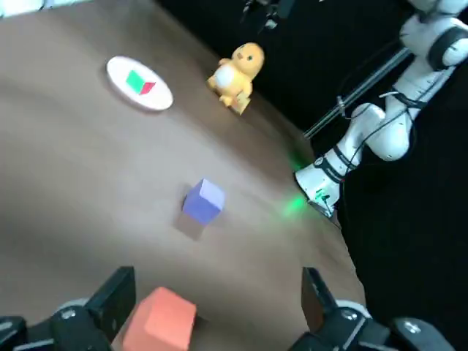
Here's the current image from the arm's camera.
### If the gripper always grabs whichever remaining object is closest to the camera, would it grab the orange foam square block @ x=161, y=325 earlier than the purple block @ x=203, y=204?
Yes.

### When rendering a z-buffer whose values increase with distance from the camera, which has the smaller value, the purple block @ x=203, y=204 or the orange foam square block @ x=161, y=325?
The orange foam square block.

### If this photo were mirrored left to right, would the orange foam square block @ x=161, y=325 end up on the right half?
Yes.

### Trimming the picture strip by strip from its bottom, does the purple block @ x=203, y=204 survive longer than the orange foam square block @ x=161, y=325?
Yes.

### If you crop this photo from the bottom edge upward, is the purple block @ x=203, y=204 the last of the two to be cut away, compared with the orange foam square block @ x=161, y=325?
Yes.

